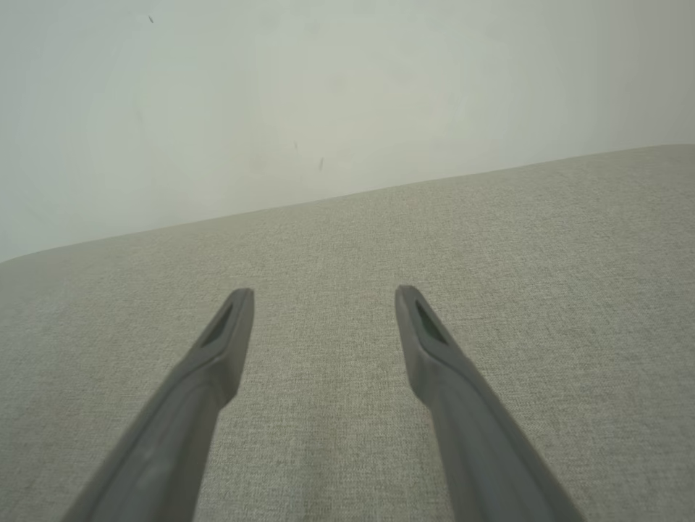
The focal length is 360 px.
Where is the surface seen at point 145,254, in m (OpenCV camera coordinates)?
(-0.223, -0.008, 0.385)

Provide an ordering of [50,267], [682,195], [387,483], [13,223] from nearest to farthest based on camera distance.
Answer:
[387,483]
[682,195]
[50,267]
[13,223]

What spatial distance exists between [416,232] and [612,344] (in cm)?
16.4

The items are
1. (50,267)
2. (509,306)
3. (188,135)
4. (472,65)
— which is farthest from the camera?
(188,135)

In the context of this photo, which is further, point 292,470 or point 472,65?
point 472,65

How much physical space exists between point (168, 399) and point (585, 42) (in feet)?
2.113

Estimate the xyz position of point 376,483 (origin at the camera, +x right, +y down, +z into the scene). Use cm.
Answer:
(1.3, 9.6, 14.6)

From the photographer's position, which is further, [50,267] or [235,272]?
[50,267]

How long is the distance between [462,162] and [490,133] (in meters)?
0.057

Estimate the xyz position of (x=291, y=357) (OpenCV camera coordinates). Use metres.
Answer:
(-0.034, 0.058, 0.210)

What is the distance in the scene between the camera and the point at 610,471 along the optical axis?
133mm

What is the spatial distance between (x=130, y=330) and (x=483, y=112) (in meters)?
0.543

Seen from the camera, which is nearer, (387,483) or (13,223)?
(387,483)

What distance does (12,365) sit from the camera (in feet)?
0.843

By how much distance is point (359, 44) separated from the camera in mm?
522

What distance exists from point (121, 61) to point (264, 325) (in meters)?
0.555

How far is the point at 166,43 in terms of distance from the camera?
53.7cm

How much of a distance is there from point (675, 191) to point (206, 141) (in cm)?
60.8

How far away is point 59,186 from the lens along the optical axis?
66.1 centimetres

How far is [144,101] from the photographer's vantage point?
57.8 cm

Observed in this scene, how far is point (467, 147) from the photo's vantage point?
575mm

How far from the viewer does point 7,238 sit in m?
0.729

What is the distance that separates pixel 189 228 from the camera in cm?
43.8
